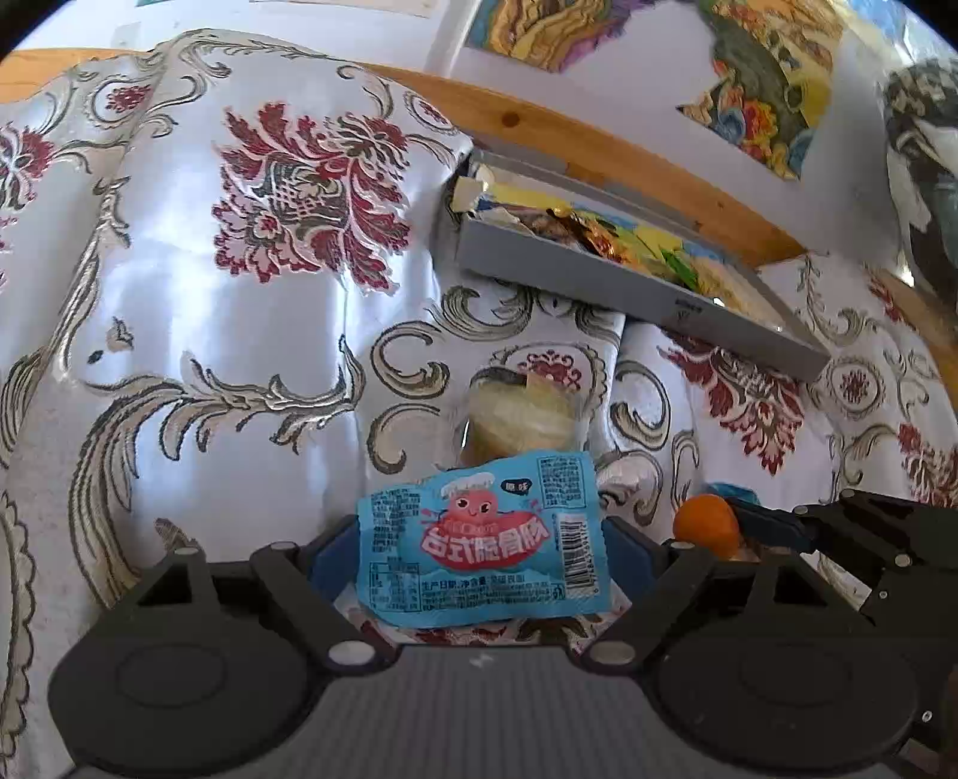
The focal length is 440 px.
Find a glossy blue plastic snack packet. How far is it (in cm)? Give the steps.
Position in the image: (500, 539)
Endpoints: (473, 468), (486, 621)
Apparent size = √((486 - 473)² + (621 - 468)²) = 154 px
Real size ≈ 5.4 cm
Depth = focal length × real size / apparent size = 440 × 5.4 / 154 = 15.4 cm
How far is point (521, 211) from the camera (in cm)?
37.5
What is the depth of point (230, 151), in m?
0.189
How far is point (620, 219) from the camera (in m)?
0.480
